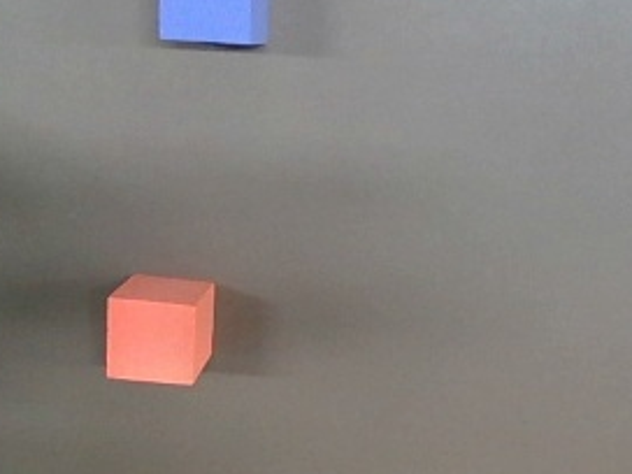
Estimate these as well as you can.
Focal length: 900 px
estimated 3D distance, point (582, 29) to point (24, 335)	480mm
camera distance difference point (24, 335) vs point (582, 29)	117mm
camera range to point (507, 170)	648mm
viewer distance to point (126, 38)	666mm
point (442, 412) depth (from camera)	699mm
